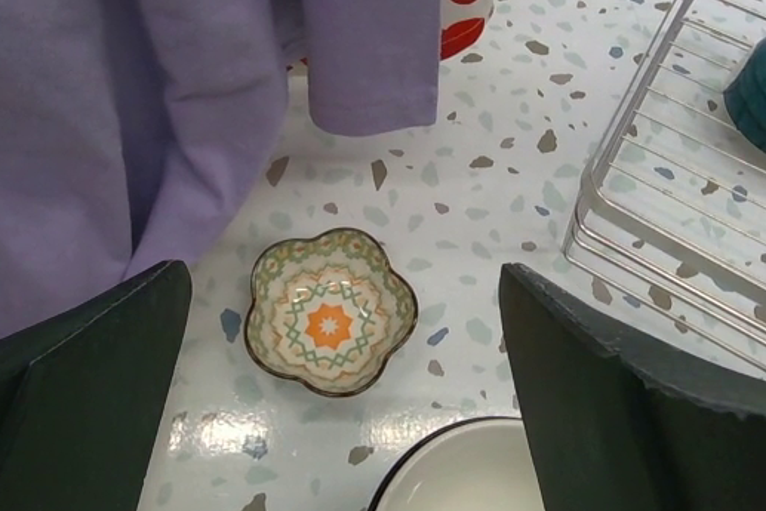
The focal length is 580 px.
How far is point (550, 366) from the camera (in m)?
0.11
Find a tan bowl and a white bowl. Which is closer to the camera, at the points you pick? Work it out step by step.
Tan bowl: pixel (331, 314), depth ≈ 36.0 cm
White bowl: pixel (465, 480), depth ≈ 25.1 cm
Compare the depths: 25.1 < 36.0
Answer: white bowl
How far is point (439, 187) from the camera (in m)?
0.42
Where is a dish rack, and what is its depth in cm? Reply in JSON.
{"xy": [716, 237], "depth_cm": 41.4}
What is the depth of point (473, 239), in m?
0.40
